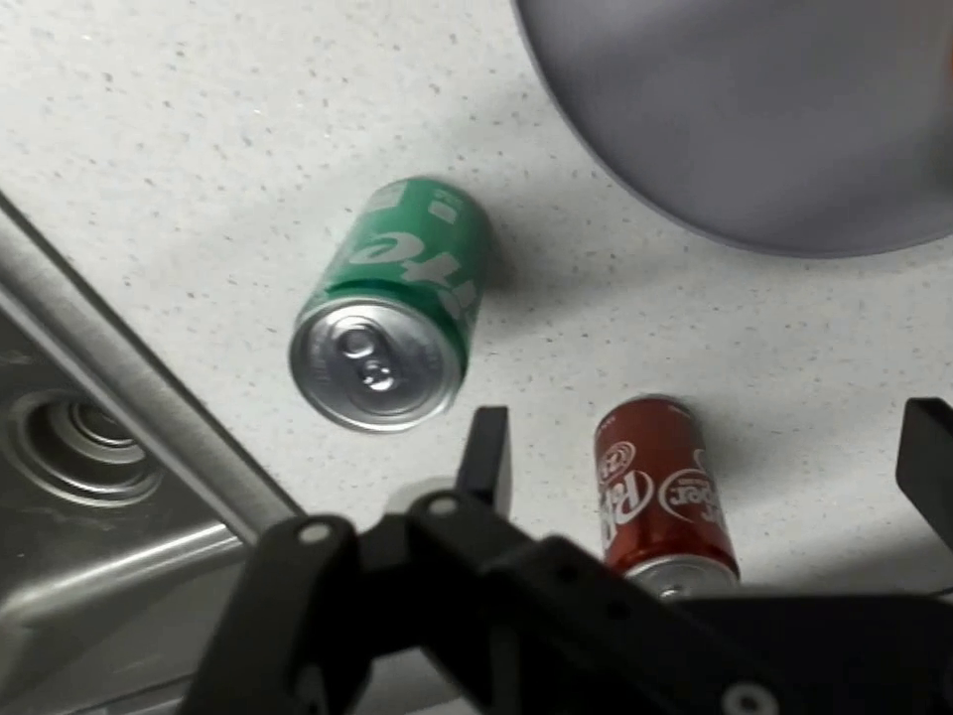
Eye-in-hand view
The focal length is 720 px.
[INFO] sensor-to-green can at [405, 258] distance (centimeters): 24
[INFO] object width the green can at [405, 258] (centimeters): 5
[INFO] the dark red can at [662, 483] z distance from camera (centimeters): 32
